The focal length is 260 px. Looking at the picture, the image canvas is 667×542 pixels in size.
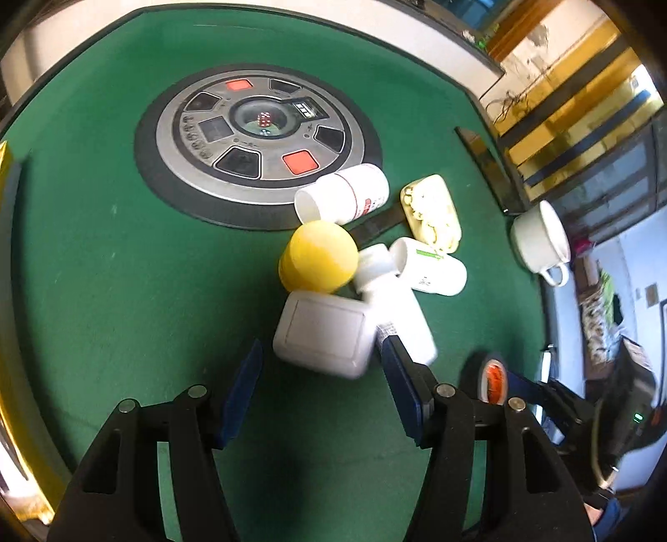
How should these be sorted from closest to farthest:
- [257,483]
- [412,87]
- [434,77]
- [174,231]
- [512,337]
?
[257,483]
[174,231]
[512,337]
[412,87]
[434,77]

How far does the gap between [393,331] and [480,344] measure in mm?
125

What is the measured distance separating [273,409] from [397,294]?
0.315 ft

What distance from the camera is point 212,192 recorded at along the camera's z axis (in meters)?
0.154

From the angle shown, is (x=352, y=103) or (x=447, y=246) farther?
(x=352, y=103)

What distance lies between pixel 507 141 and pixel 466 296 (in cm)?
151.2

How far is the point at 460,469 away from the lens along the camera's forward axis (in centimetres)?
3.9

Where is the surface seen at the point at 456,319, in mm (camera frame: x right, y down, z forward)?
(113, 38, 193)

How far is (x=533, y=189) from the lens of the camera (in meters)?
1.120

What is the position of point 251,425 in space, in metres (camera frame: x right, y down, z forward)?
(-0.038, 0.083, 0.121)

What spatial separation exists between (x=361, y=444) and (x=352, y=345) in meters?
0.083

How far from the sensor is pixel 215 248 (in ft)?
0.476

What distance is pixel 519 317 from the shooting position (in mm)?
233

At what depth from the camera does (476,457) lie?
159 millimetres

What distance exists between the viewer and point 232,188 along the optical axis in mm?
160

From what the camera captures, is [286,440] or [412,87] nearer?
[286,440]

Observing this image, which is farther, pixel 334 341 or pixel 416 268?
pixel 416 268

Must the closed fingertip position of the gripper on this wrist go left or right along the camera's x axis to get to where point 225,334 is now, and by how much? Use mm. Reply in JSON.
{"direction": "left", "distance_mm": 52}

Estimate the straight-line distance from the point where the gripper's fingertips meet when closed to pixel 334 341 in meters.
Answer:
0.021

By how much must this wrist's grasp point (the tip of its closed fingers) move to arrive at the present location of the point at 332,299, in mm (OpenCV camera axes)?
(6, -23, -6)

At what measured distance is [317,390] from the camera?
14.0 centimetres

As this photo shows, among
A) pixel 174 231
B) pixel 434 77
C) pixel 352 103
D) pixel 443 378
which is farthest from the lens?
pixel 434 77

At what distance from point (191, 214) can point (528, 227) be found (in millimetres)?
348

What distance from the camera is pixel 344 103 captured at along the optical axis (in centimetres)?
23.5

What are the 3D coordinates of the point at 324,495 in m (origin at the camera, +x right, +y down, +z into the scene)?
(0.002, 0.138, 0.117)

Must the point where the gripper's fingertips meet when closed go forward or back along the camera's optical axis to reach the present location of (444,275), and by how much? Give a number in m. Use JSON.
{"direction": "forward", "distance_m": 0.032}

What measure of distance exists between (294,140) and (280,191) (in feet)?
0.183
